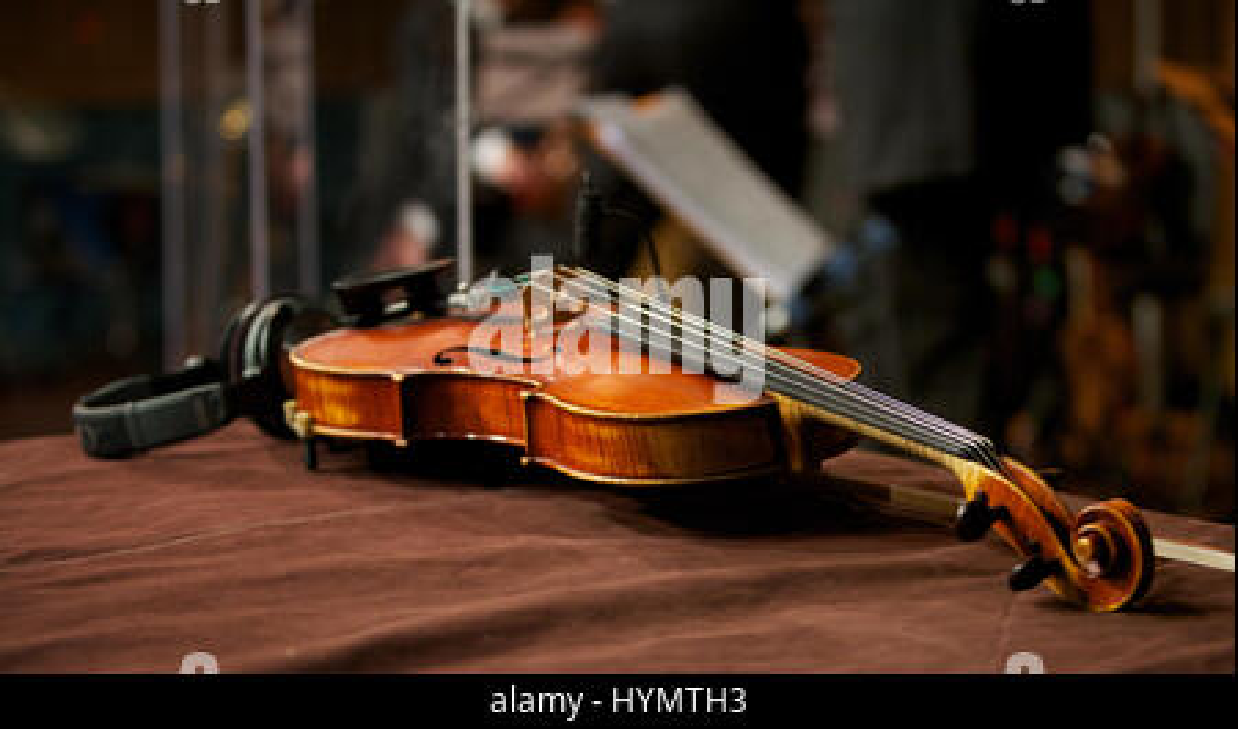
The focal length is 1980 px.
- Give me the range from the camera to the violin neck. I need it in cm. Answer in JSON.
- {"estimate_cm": 111.3}
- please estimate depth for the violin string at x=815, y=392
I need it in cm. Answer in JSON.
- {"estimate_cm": 114.8}
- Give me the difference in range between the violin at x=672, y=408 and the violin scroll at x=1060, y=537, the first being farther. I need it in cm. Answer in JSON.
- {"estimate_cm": 15.6}
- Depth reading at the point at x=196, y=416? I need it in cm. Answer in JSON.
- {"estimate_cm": 142.4}
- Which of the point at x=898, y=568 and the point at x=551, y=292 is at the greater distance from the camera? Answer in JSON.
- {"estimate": "point at x=551, y=292"}
